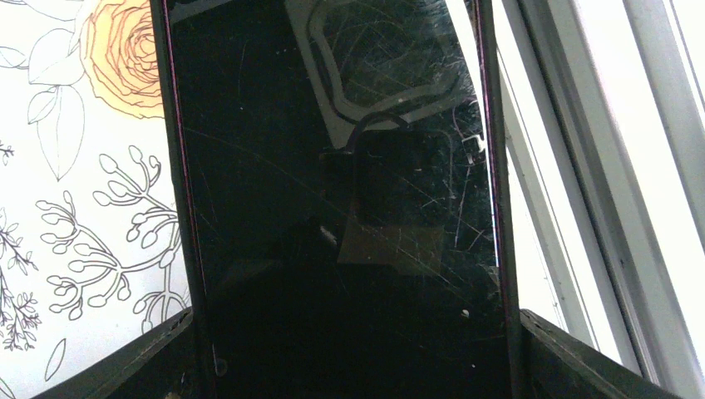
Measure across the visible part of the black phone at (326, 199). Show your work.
Real span ~ 7.8 cm
Endpoints: (180, 212), (507, 183)
Span in the image = sqrt((507 - 180)**2 + (212 - 183)**2) = 328 px
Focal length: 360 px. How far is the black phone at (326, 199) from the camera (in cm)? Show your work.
Depth = focal length * real span / span in the image = 360 * 7.8 / 328 = 8.6 cm
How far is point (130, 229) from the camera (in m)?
0.098
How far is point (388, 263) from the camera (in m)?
0.084
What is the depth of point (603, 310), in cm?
8.8
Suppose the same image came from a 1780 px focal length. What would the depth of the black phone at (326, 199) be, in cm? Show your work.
Depth = focal length * real span / span in the image = 1780 * 7.8 / 328 = 42.3 cm
